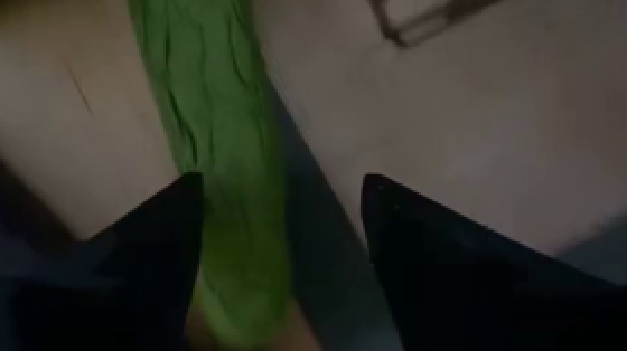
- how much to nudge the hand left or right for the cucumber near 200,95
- Close to 2.4 centimetres left.
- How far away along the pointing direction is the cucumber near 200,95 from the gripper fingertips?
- 1.9 centimetres in the pointing direction.
